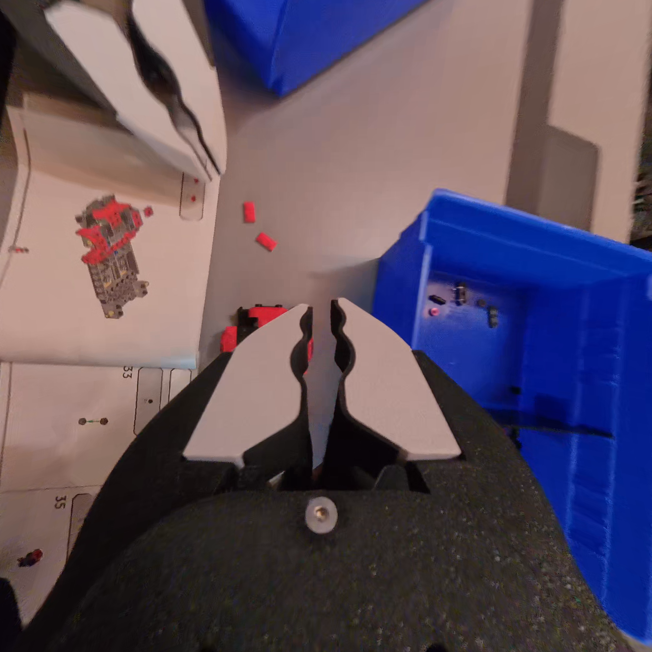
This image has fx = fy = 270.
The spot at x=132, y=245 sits 20.6cm from the camera.
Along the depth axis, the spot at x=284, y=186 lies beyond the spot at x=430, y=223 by 4.7cm.
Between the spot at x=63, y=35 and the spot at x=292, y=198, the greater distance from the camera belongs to the spot at x=292, y=198.
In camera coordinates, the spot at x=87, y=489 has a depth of 20.2cm.
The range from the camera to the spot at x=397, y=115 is 27.0cm.
